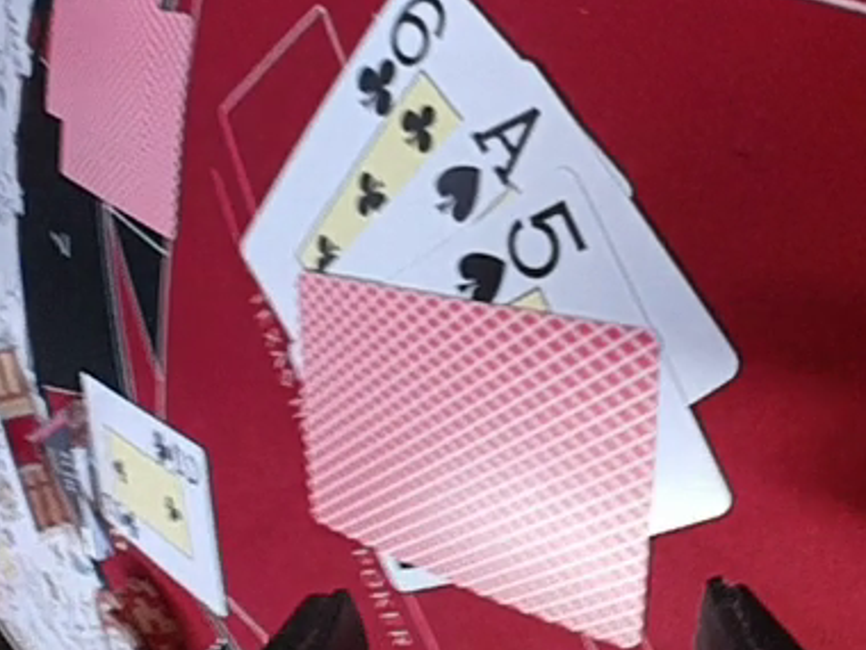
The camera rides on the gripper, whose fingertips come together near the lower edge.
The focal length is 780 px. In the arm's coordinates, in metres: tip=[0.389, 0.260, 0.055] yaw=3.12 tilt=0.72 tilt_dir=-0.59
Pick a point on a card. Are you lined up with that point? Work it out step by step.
Card: at (153, 473)
Where the gripper would land if it went straight down: (658, 520)
Gap right in the picture: about -0.179 m
Gap up in the picture: about -0.036 m, ignoring height (the point only appears above the landing spot because of the viewpoint)
Picture right, in the arm's axes = (cos(yaw), sin(yaw)) = (cos(3.12), sin(3.12)) = (-1.000, 0.022)
Picture up, in the arm's axes = (-sin(yaw), cos(yaw)) = (-0.022, -1.000)
Move = gap right * picture right + gap up * picture up = -0.179 * (-1.000, 0.022) + (-0.036) * (-0.022, -1.000) = (0.180, 0.032) m
New position = tip + move = (0.389, 0.260) + (0.180, 0.032) = (0.569, 0.292) m
Length of the move = sqrt(0.180^2 + 0.032^2) = 0.183 m
Lined up (within 0.02 m)? 0.183 >= 0.02, so no
